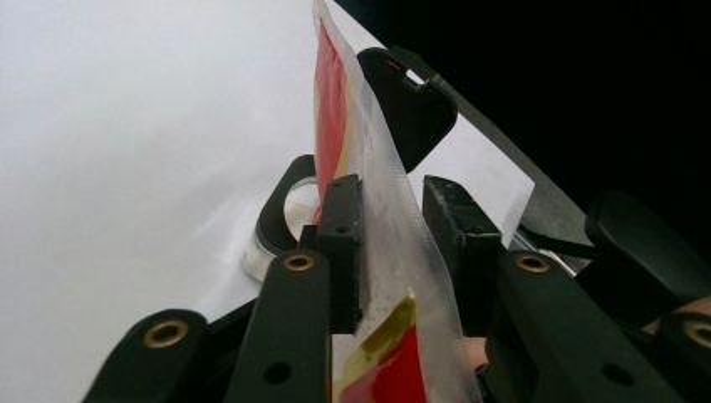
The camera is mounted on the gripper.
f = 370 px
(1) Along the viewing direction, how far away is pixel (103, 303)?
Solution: Approximately 23.5cm.
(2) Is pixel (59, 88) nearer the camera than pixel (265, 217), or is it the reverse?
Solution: Pixel (265, 217) is nearer.
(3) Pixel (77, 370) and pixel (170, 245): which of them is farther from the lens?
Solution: I'd go with pixel (170, 245).
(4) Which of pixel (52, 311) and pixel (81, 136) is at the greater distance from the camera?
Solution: It's pixel (81, 136).
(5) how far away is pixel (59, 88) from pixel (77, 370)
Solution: Roughly 20.8cm.
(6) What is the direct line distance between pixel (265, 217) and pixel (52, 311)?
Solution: It comes to 14.5cm.
